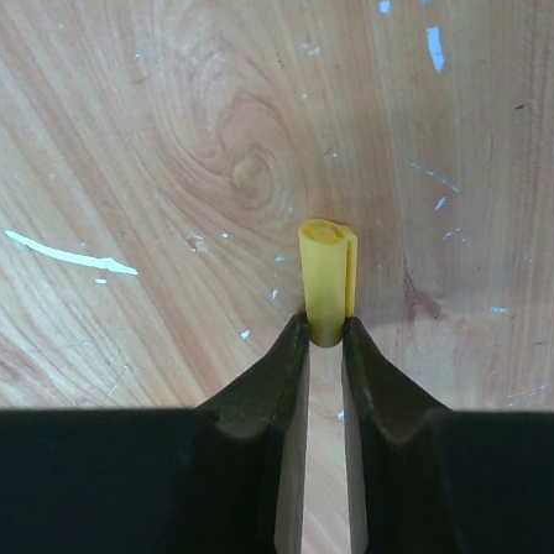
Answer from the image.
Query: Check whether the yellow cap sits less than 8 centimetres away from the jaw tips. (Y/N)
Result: Y
